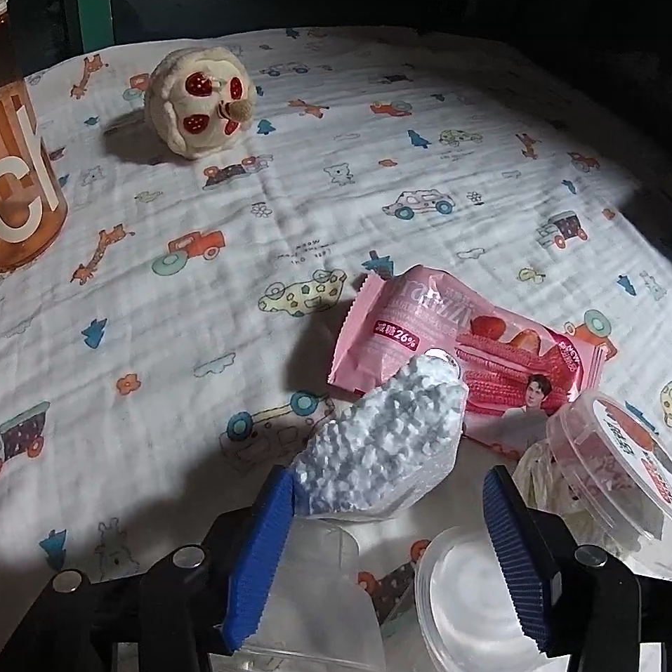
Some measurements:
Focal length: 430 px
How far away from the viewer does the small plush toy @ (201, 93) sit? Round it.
The depth of the small plush toy @ (201, 93) is 23cm.
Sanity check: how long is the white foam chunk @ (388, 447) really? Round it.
Physically, the white foam chunk @ (388, 447) is about 6cm in length.
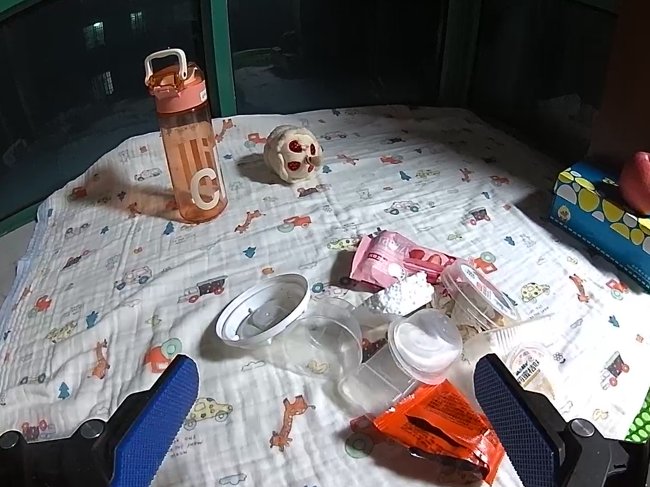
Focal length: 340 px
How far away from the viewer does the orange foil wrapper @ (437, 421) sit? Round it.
The depth of the orange foil wrapper @ (437, 421) is 22cm.
